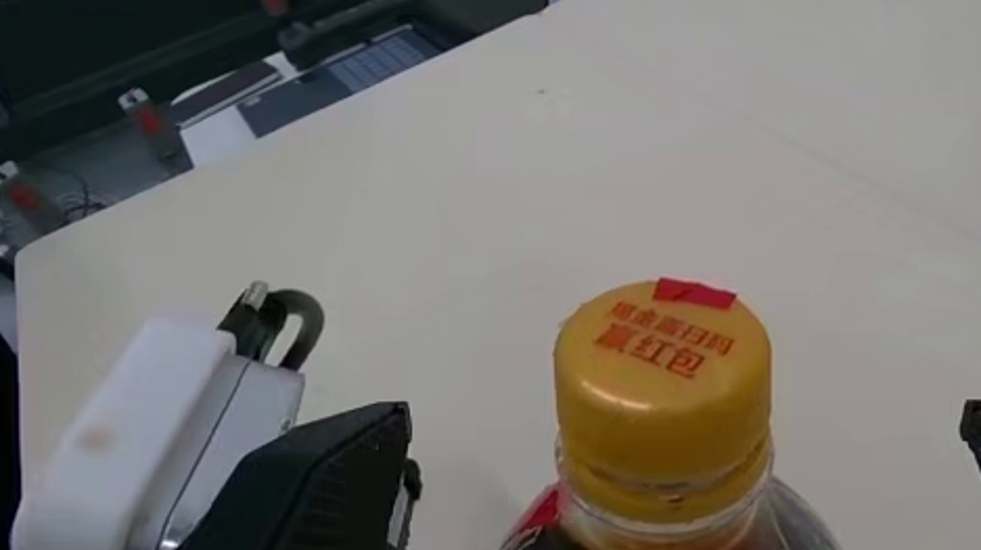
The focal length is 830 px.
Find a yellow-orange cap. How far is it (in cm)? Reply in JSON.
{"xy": [662, 364], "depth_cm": 9.9}
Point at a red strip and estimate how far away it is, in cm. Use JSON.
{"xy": [680, 291], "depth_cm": 11.0}
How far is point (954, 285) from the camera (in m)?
0.326
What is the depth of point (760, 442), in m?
0.106
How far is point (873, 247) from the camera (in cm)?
35.3
